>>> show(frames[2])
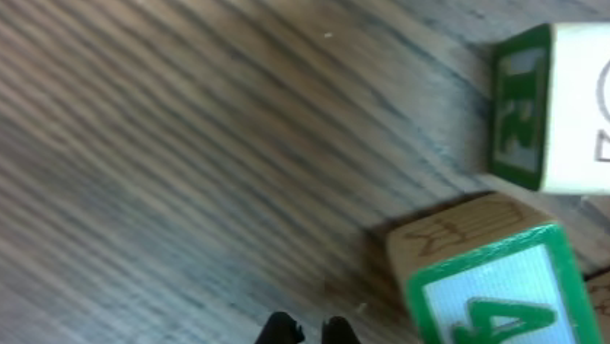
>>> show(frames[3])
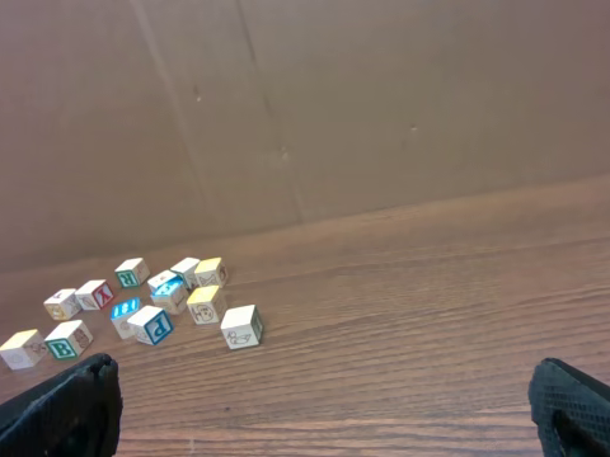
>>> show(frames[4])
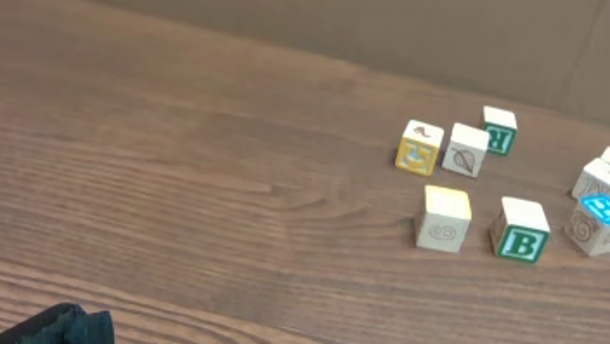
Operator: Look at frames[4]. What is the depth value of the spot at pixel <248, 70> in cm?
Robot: 56.8 cm
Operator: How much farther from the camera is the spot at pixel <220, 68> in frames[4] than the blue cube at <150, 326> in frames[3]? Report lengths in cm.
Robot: 10.2 cm
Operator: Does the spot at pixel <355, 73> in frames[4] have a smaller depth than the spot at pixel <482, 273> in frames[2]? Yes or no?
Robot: no
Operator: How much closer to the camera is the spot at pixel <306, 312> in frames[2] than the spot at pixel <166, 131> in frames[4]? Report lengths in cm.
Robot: 33.8 cm
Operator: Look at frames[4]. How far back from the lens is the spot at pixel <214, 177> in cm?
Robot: 41.5 cm
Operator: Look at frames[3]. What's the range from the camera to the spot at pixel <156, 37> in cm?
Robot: 58.2 cm
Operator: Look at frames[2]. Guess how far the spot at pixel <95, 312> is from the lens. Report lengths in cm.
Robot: 12.2 cm
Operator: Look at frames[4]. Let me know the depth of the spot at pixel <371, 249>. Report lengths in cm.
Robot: 37.3 cm
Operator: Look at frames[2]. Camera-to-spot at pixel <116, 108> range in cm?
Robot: 11.5 cm
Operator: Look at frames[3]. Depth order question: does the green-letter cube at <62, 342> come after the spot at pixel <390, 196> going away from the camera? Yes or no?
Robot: no
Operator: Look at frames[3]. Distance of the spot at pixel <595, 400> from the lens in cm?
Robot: 7.0 cm
